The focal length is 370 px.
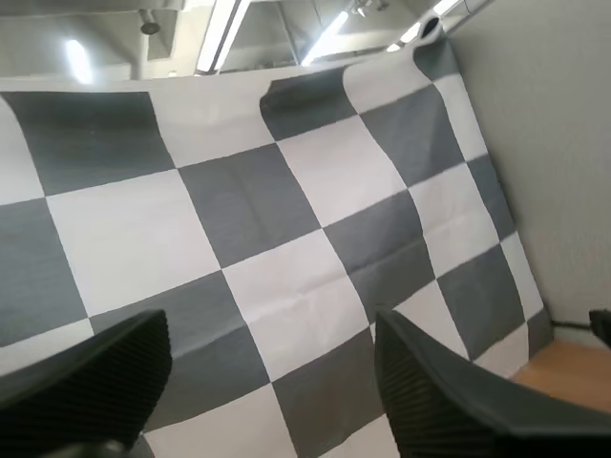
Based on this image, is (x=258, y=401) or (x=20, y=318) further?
(x=258, y=401)

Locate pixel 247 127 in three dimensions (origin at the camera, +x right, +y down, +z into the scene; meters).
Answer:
(-0.093, -0.146, 0.535)

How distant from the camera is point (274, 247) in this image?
1.630 ft

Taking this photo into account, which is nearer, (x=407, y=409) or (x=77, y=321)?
(x=407, y=409)

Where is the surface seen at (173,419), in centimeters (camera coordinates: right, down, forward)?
(-16.3, 22.4, 43.1)

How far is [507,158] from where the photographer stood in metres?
0.67

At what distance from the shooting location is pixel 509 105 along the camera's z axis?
0.64 metres

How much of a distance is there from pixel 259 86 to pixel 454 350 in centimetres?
51.6

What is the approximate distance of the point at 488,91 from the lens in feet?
2.16

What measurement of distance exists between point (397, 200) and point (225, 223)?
256mm

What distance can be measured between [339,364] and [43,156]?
44.3cm

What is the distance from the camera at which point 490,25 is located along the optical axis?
61.6cm

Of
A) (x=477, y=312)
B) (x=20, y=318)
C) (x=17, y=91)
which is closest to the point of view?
(x=20, y=318)

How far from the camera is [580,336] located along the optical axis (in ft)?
2.22

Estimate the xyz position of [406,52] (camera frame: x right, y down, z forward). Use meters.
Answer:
(0.161, -0.301, 0.632)

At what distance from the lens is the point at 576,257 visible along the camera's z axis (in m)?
0.63

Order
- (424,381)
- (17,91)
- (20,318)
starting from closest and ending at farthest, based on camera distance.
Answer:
1. (424,381)
2. (20,318)
3. (17,91)

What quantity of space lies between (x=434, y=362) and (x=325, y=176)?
47.6cm

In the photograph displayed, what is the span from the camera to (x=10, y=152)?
1.329ft

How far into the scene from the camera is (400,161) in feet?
1.90

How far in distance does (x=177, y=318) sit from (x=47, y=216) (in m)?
0.18

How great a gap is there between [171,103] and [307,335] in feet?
1.19

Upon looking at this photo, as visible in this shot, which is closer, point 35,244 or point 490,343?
point 35,244
